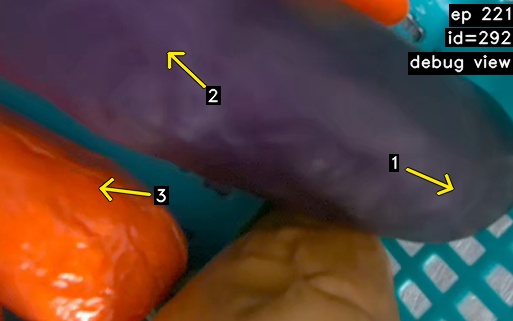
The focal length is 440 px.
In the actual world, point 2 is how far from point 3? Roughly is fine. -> Best guess: 4 cm.
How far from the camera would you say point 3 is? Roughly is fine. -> About 9 cm.
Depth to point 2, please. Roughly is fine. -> 7 cm, roughly.
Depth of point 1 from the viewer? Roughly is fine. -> 9 cm, roughly.
